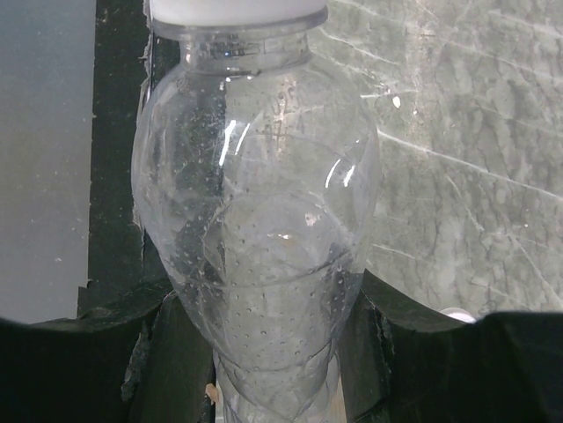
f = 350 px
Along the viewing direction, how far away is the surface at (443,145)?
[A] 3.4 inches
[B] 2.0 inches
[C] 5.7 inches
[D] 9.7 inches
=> [D] 9.7 inches
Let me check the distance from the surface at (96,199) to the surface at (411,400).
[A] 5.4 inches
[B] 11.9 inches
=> [B] 11.9 inches
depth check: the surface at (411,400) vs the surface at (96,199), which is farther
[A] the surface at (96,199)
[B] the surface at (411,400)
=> [A] the surface at (96,199)
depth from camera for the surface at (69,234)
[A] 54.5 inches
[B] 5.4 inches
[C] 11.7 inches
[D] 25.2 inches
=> [C] 11.7 inches
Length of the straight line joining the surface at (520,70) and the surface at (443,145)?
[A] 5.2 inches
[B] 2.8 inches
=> [B] 2.8 inches
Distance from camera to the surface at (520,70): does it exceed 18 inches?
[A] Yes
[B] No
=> [B] No
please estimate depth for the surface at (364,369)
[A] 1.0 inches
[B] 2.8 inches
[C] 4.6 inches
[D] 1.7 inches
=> [B] 2.8 inches
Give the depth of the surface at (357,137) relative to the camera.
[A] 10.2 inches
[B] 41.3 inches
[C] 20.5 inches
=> [A] 10.2 inches
